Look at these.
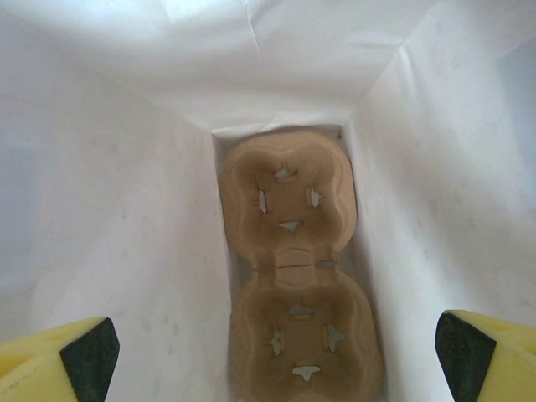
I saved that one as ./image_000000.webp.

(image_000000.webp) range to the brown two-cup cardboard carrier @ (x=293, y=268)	0.261 meters
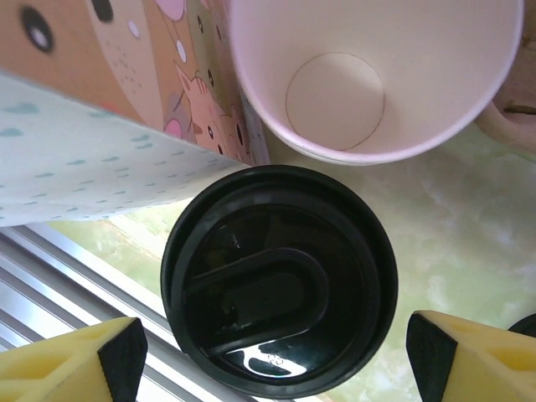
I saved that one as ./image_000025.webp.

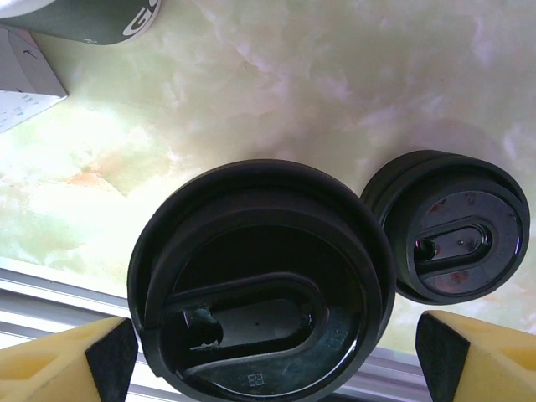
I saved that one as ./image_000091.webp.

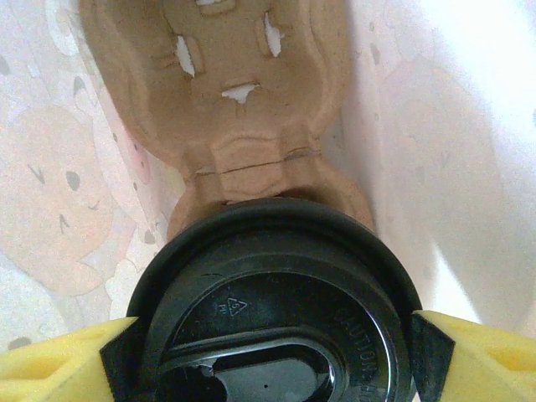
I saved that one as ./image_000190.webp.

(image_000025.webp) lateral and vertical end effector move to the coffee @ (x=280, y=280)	0.001 meters to the right; 0.003 meters up
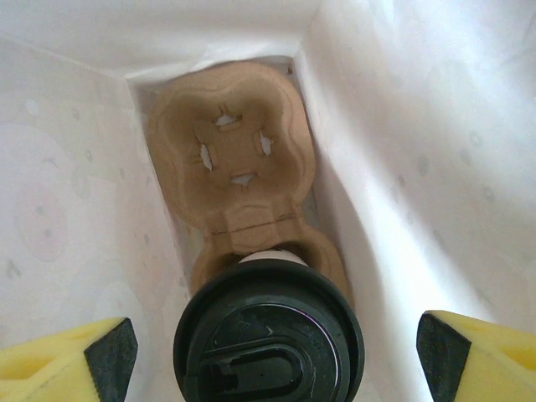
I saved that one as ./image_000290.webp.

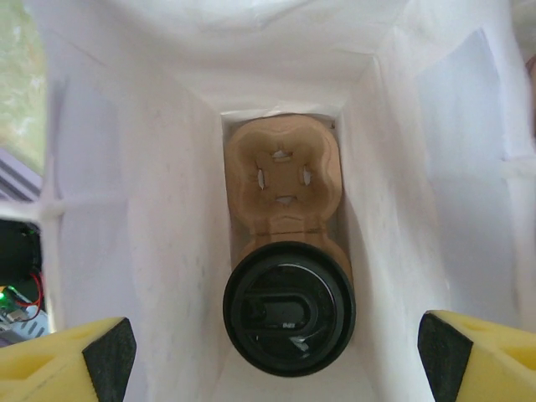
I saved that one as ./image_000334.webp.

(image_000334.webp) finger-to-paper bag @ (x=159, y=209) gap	0.102 meters
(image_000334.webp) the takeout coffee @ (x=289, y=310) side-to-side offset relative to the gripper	0.010 meters to the right
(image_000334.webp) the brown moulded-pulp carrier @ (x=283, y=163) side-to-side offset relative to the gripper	0.012 meters to the right
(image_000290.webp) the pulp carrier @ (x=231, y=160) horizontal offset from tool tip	0.032 meters to the left
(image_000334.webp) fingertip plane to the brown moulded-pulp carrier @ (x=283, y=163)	0.257 meters
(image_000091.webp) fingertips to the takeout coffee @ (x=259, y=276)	0.005 meters to the left; 0.014 meters up; 0.006 meters forward
